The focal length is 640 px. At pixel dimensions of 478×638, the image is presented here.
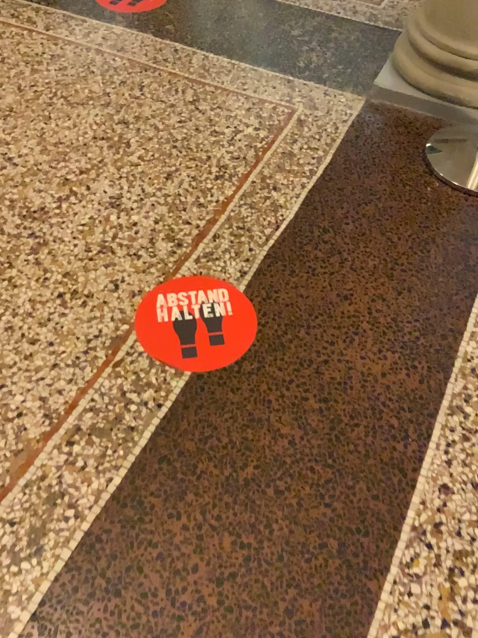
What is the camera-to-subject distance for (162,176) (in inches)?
74.8

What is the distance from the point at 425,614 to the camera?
3.80ft

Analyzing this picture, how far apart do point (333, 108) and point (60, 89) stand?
0.94 m

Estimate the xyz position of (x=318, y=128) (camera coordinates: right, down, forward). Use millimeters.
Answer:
(261, -627, 2096)

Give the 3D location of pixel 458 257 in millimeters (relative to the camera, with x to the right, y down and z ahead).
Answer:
(594, -166, 1729)

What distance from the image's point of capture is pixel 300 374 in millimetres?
1470

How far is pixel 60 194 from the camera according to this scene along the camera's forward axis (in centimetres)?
182

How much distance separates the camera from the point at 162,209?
181 cm

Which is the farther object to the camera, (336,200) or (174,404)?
(336,200)

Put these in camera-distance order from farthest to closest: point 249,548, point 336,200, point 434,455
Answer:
1. point 336,200
2. point 434,455
3. point 249,548

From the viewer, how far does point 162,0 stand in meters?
2.64

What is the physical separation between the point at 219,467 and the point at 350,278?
2.06 feet

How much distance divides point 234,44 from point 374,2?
76 centimetres

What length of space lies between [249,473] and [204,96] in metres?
1.41

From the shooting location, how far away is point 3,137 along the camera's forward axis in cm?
198

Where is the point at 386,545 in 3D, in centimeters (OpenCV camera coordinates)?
(28, 43, 123)

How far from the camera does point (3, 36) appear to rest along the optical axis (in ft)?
7.85

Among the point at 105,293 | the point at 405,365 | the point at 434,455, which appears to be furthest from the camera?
the point at 105,293

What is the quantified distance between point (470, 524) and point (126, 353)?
0.81 m

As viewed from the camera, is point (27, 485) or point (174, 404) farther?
point (174, 404)

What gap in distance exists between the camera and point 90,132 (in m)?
2.03

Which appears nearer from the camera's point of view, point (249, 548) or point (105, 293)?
point (249, 548)

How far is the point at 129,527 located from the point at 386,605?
1.61 ft
